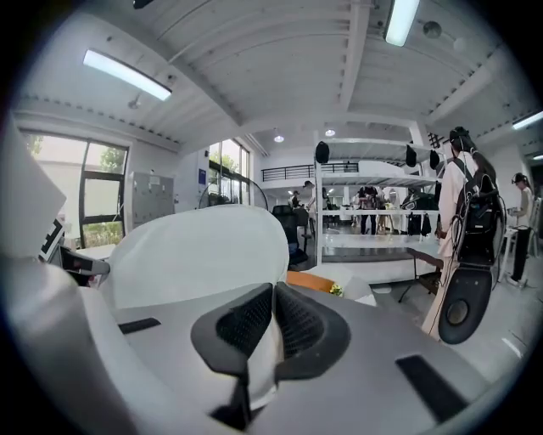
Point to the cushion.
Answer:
[199, 251]

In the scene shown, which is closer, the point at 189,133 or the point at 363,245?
the point at 363,245

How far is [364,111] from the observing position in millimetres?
1661

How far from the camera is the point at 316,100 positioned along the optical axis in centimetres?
180.1

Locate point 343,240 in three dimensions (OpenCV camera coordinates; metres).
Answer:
(0.977, 0.310, 1.692)

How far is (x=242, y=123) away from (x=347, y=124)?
5.50 m

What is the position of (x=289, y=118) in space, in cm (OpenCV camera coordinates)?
(28.9, -186.4, 205.6)

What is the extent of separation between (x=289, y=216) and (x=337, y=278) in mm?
1249

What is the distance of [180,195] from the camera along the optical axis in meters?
2.74

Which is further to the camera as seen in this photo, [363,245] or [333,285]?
[363,245]

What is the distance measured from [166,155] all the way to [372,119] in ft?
15.52

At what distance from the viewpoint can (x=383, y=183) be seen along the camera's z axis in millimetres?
1705

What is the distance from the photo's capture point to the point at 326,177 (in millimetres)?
1480

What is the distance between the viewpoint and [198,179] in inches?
146.66

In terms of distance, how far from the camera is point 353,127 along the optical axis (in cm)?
485.2

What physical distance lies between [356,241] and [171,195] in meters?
3.69

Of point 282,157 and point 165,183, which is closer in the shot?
point 165,183

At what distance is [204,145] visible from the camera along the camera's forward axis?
8.842ft
